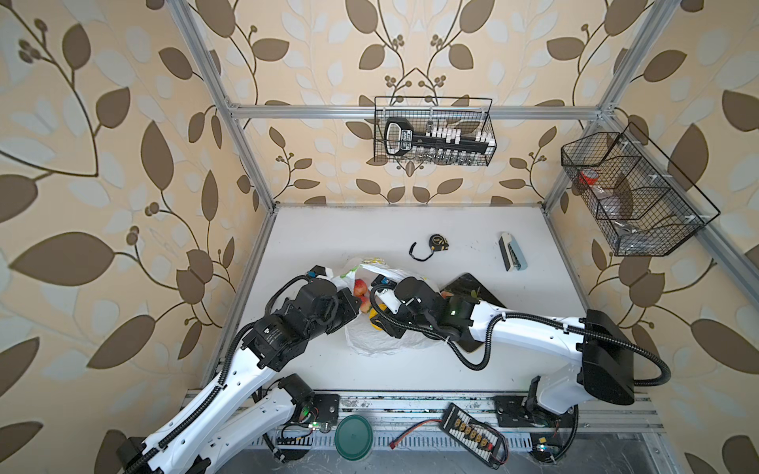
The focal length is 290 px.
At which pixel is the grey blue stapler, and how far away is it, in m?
(510, 251), 1.042 m
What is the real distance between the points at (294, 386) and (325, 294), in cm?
30.2
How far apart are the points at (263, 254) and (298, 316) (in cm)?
64.7
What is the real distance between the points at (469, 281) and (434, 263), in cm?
14.5
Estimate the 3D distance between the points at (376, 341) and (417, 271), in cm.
30.9
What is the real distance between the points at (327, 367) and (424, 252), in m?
0.533
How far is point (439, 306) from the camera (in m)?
0.605
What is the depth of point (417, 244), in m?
1.103
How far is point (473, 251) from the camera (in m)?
1.085
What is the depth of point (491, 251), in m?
1.085
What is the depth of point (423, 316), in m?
0.583
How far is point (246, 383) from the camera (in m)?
0.448
